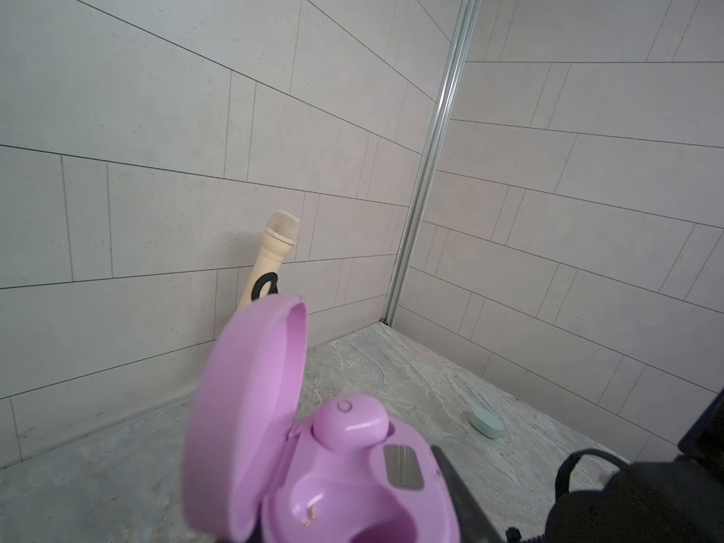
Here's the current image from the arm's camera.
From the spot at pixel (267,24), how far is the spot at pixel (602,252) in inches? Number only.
29
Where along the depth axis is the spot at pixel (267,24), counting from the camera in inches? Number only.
17
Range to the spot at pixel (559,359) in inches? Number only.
28
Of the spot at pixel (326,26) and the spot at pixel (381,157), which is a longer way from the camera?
spot at pixel (381,157)
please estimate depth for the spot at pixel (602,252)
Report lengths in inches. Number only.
26
